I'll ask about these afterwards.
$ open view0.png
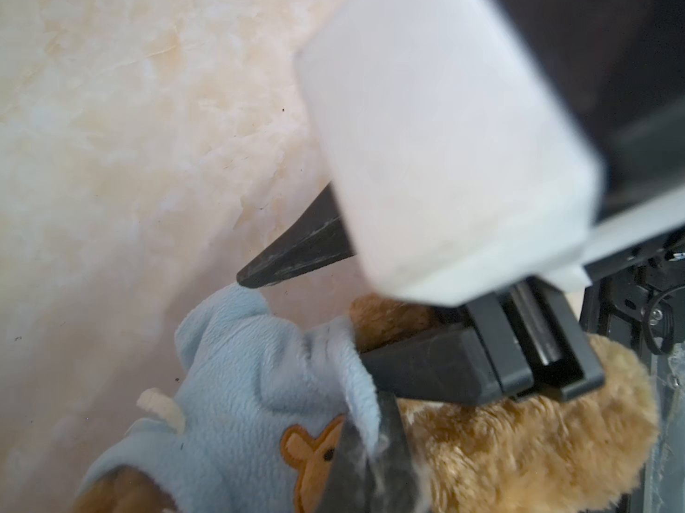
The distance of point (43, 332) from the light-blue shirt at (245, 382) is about 18.2 cm.
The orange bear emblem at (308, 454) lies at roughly 10.1 cm from the camera.
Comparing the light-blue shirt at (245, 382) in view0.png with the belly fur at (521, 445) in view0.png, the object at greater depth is the light-blue shirt.
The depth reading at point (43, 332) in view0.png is 21.8 cm.
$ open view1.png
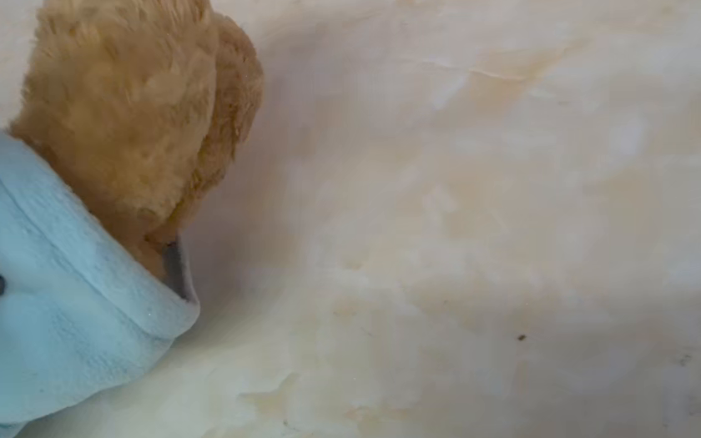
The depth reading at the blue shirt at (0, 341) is 17.9 cm.
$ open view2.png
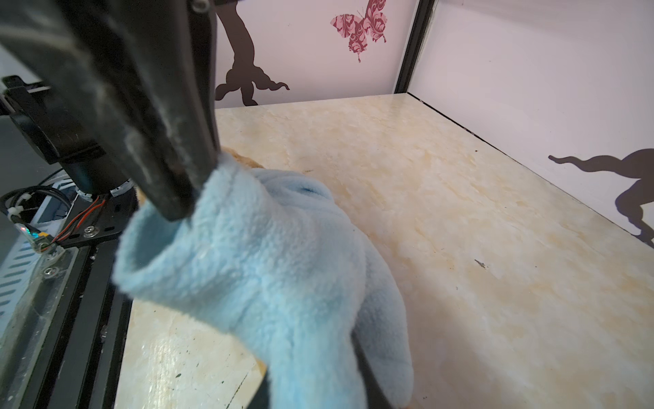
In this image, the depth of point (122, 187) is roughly 32.7 cm.
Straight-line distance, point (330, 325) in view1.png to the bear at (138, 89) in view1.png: 12.5 cm.
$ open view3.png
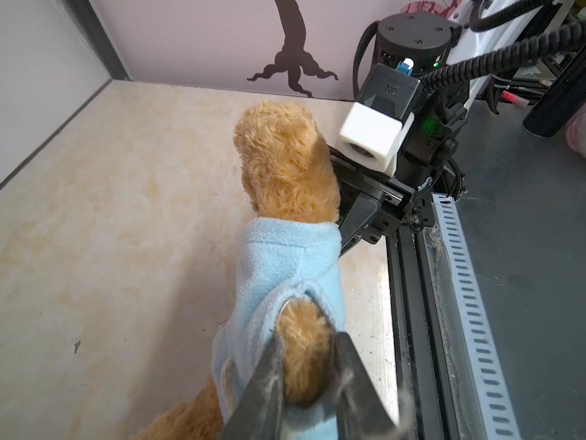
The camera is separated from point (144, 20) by 61.3 cm.
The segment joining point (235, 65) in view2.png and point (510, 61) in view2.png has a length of 65.4 cm.
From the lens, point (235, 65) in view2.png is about 59.1 cm away.
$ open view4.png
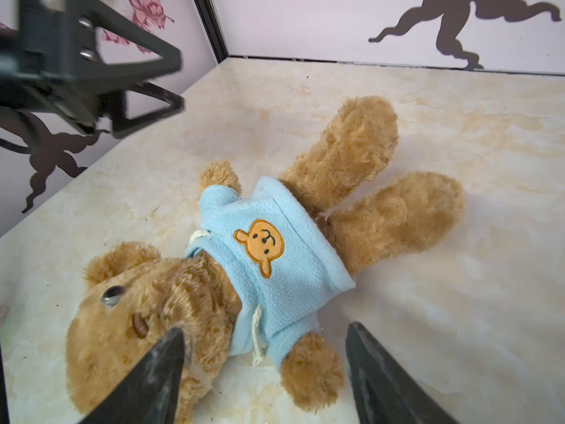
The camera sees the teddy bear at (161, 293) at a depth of 14.8 cm.
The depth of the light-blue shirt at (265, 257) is 16.5 cm.
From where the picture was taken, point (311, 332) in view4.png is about 16.8 cm away.
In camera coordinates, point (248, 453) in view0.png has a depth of 10.6 cm.
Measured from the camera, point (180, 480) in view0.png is 9.7 cm away.
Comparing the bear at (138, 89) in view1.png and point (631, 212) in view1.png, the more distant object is point (631, 212) in view1.png.
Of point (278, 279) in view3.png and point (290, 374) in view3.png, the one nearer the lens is point (290, 374) in view3.png.
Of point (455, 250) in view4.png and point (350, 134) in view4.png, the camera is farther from point (455, 250) in view4.png.
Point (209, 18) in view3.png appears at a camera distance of 58.6 cm.
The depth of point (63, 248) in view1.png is 16.5 cm.
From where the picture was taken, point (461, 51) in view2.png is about 61.4 cm away.
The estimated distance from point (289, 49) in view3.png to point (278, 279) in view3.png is 64.7 cm.
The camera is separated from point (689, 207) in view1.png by 22.2 cm.
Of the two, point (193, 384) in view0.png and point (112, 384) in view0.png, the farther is point (112, 384) in view0.png.
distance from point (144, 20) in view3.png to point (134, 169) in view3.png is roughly 39.1 cm
